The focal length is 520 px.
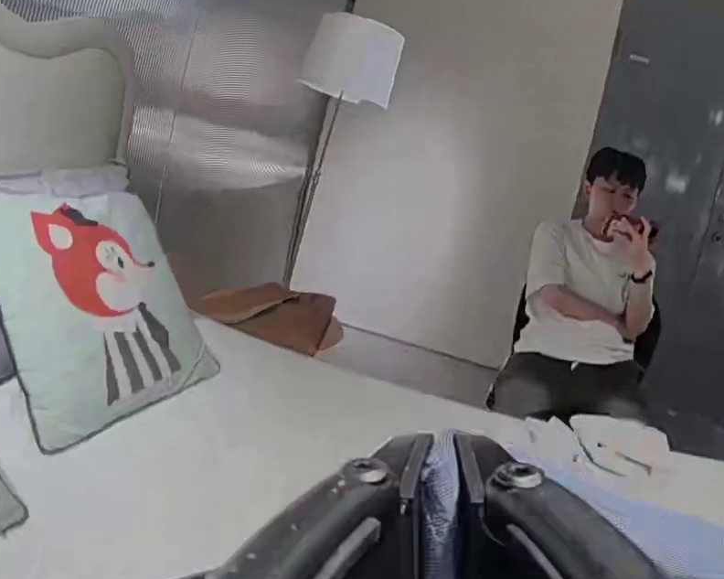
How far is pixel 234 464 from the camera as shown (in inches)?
30.53

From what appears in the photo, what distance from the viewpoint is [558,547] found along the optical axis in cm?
7.0

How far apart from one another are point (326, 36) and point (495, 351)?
175.4 centimetres

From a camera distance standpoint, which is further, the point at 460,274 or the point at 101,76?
the point at 460,274

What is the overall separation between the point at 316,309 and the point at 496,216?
3.891ft

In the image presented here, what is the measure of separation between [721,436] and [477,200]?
1.807m

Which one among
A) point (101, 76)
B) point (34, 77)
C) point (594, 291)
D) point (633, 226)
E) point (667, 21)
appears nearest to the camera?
point (34, 77)

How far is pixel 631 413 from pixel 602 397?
9.4 cm

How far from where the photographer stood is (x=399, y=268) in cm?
269.7

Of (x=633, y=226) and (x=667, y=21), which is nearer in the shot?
(x=633, y=226)

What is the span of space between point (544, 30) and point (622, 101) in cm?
53.8

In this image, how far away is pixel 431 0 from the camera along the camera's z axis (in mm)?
2371

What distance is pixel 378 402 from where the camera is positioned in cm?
106.4

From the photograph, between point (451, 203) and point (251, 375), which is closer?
point (251, 375)

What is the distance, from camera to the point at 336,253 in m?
2.783

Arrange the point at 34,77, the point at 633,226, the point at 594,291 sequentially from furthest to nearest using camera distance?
the point at 594,291
the point at 633,226
the point at 34,77

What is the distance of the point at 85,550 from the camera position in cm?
53.1

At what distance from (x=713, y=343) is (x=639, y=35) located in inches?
66.14

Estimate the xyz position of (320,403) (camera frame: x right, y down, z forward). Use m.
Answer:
(-0.084, 0.223, 1.007)

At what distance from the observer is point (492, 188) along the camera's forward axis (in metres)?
2.479

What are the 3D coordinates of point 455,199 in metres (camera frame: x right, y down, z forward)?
(0.465, -0.447, 2.540)

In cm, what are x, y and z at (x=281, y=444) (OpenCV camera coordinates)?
(-14.0, 25.9, 85.3)

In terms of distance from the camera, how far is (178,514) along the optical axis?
64.0 cm
